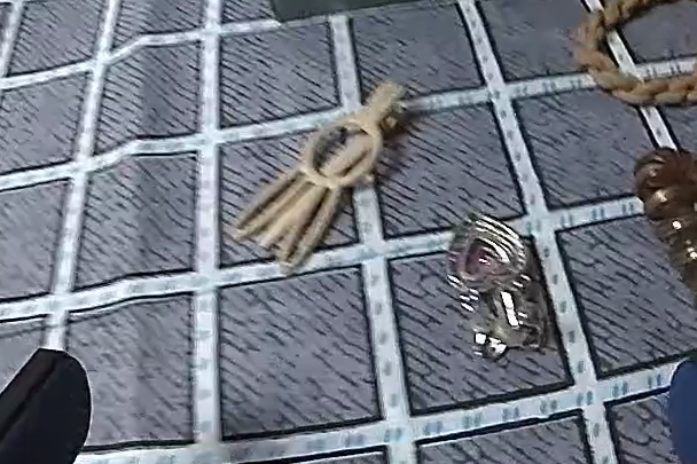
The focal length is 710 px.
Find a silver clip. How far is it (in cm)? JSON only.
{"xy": [493, 288], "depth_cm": 15.1}
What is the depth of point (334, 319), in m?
0.150
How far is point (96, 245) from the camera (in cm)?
16.6
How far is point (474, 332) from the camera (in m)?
0.145
